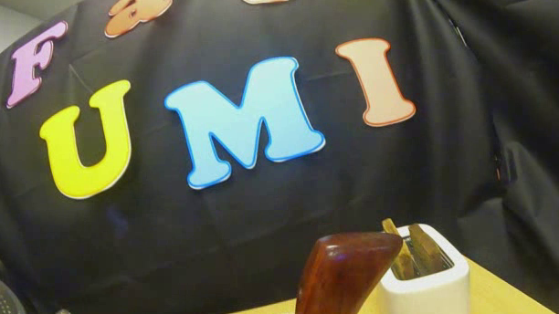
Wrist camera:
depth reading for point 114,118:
73.8 centimetres
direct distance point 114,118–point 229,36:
40.9 centimetres
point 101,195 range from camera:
72.0 centimetres
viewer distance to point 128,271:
70.6 centimetres
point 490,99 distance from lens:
77.6 centimetres
